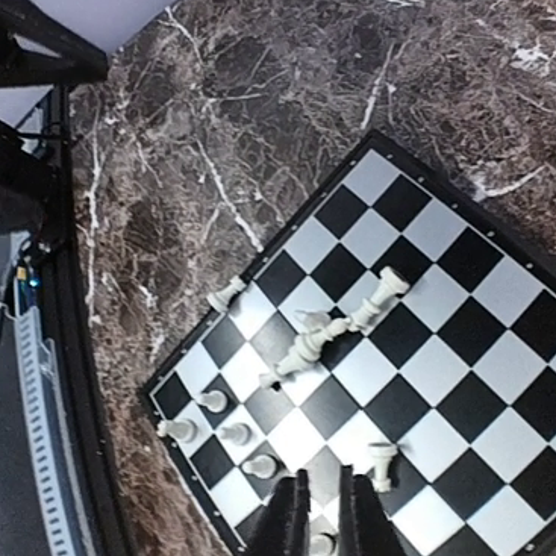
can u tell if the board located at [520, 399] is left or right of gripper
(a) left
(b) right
(b)
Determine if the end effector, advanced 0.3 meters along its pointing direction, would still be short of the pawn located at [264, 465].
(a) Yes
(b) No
(b)
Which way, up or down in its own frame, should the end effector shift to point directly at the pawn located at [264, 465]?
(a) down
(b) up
(a)
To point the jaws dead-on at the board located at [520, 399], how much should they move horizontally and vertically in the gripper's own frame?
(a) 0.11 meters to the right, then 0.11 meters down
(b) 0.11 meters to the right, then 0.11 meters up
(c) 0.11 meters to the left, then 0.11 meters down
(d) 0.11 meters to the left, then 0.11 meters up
(a)
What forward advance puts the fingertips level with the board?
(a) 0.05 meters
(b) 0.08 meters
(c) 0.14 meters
(c)
